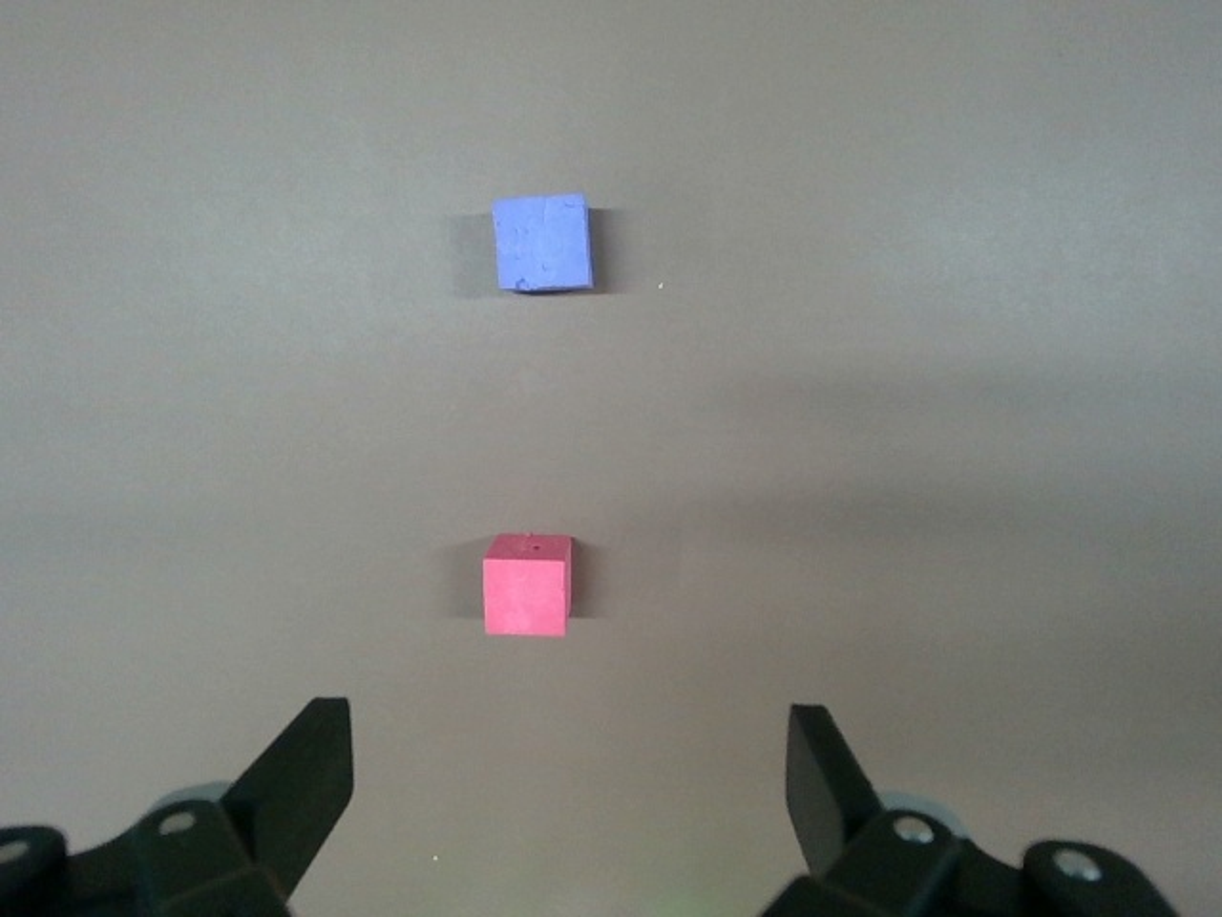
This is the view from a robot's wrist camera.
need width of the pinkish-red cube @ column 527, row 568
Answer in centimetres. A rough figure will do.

6 centimetres

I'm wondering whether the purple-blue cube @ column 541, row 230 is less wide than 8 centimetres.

yes

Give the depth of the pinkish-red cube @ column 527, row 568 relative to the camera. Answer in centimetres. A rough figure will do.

54 centimetres

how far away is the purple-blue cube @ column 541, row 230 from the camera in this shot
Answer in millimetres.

491 millimetres

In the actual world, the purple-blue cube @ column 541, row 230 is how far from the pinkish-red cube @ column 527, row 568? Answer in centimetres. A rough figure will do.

24 centimetres

